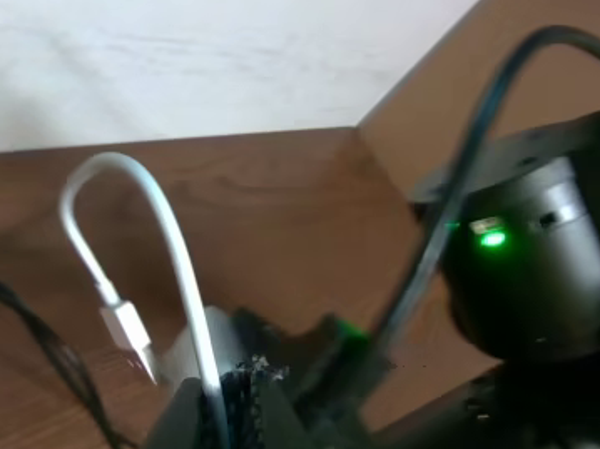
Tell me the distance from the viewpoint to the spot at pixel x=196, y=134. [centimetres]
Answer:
About 70.3 centimetres
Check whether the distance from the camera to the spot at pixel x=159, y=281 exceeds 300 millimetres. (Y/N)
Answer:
Y
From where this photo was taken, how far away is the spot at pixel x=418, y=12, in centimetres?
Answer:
About 78.8 centimetres
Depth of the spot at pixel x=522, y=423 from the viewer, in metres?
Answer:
About 0.178 metres
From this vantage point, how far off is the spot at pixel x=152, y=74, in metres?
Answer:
About 0.547 metres
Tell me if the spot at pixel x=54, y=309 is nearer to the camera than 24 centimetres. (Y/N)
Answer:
N
